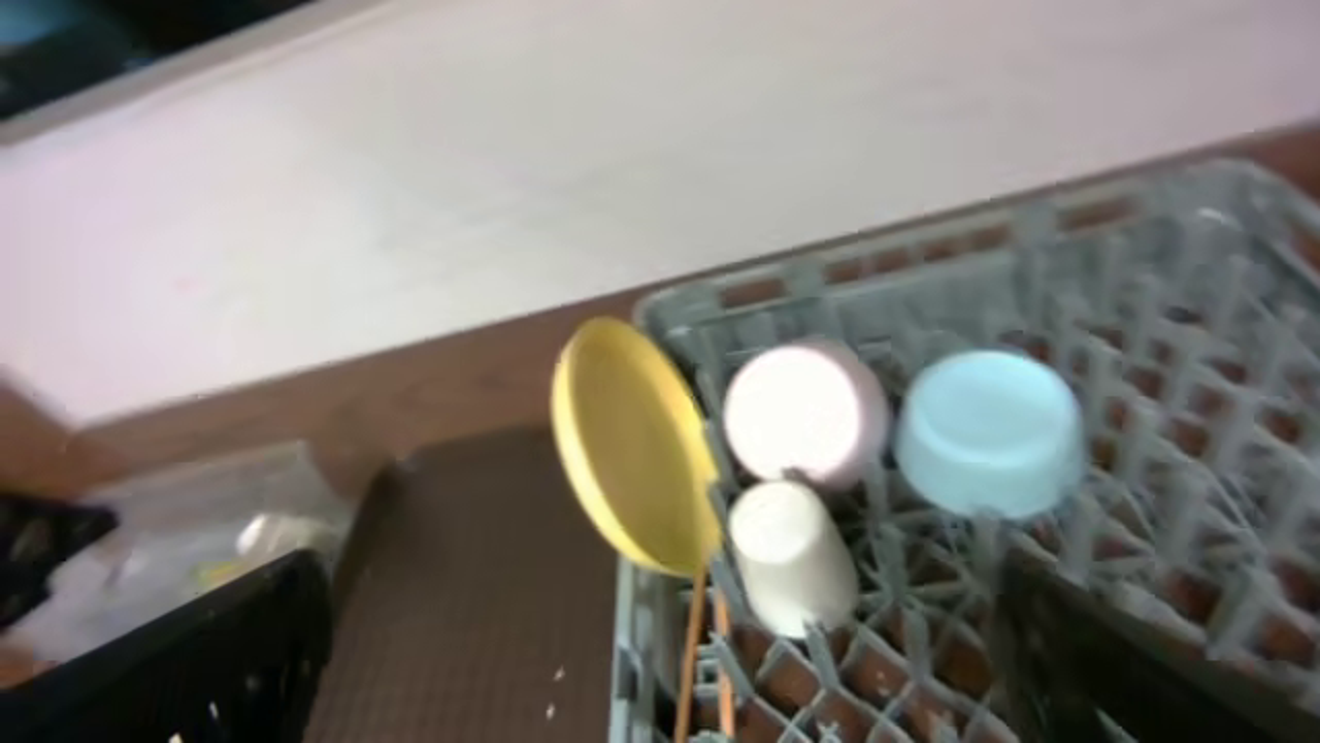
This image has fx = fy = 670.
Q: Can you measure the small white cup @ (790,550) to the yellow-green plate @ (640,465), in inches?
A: 5.2
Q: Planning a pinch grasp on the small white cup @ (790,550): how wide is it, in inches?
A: 2.5
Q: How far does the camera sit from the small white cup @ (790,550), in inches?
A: 15.0
